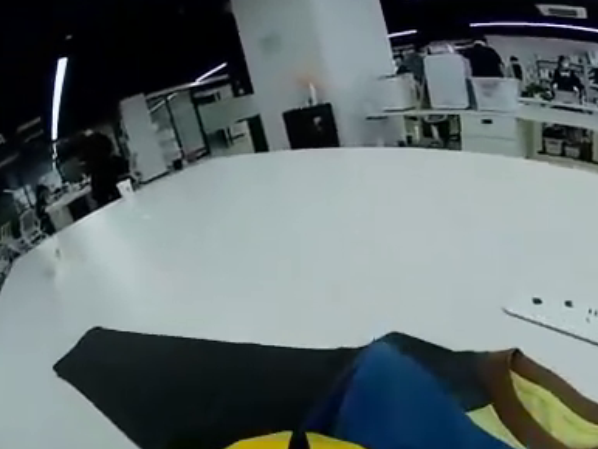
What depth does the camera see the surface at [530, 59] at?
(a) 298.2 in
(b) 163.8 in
(b)
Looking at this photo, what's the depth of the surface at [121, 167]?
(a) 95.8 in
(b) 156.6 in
(b)
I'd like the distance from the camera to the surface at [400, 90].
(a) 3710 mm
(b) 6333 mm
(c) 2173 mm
(c)
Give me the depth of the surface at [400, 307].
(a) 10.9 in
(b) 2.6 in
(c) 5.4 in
(a)
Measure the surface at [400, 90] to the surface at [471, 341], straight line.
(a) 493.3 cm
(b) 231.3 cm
(b)
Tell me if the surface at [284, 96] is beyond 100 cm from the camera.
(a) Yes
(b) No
(a)
